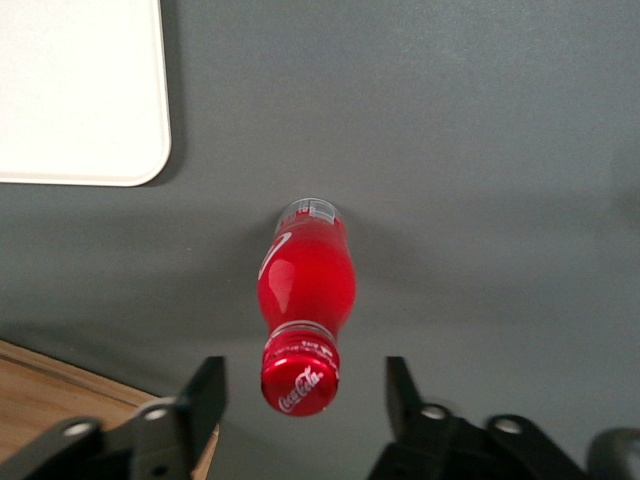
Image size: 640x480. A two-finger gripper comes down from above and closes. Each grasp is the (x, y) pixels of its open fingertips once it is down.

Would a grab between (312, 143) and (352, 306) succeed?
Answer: No

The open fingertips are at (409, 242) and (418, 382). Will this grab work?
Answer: No

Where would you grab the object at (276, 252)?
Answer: [[240, 320], [364, 320]]

